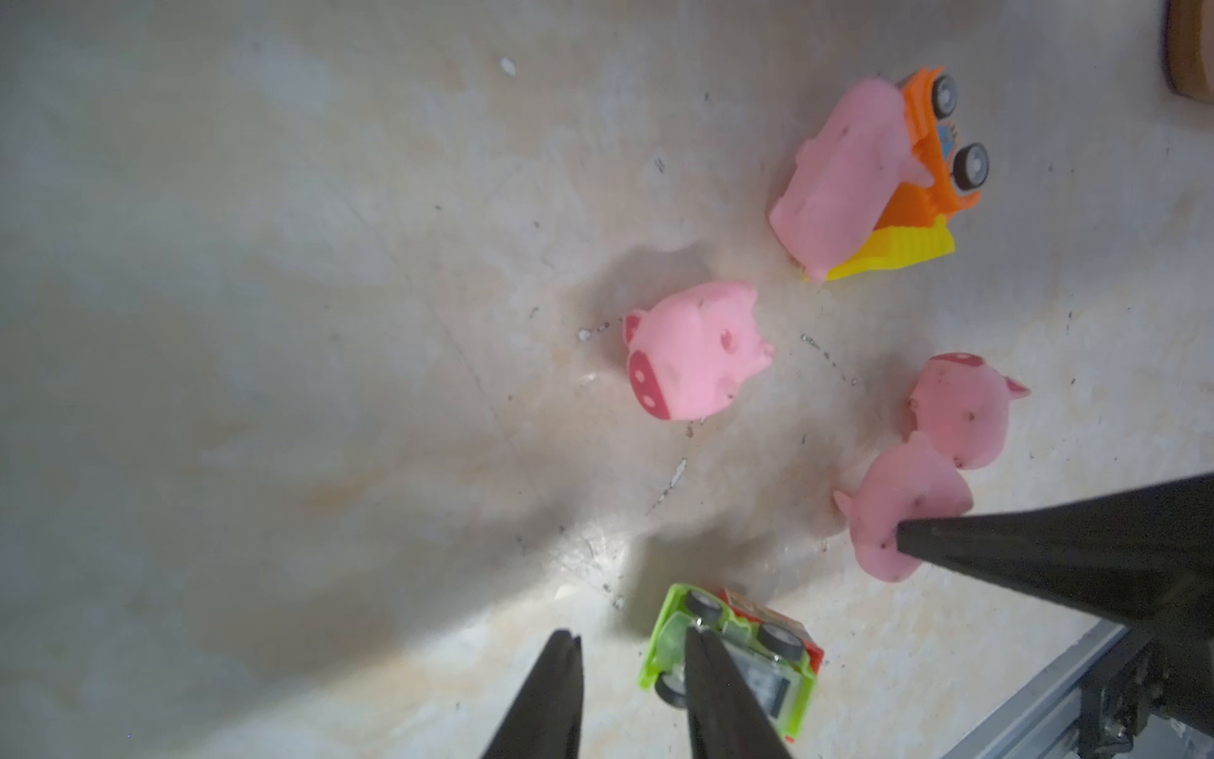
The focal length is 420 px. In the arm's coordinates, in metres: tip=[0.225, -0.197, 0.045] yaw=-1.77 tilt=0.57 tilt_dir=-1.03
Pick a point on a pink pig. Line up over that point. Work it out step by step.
Pink pig: at (697, 346)
Spot straight below the gripper: (569, 568)
Offset right in the image: about 0.024 m
Offset up in the image: about 0.060 m
Image right, in the arm's axes = (cos(yaw), sin(yaw)) = (cos(-1.77), sin(-1.77)) = (-0.198, -0.980)
Image up, in the arm's axes = (-sin(yaw), cos(yaw)) = (0.980, -0.198)
Move = offset right * image right + offset up * image up = 0.024 * (-0.198, -0.980) + 0.060 * (0.980, -0.198) = (0.054, -0.035) m
Goal = tip + move = (0.225, -0.197) + (0.054, -0.035) = (0.279, -0.232) m
Length of the move = sqrt(0.054^2 + (-0.035)^2) = 0.064 m
Already lined up (within 0.02 m)? 0.064 >= 0.02, so no
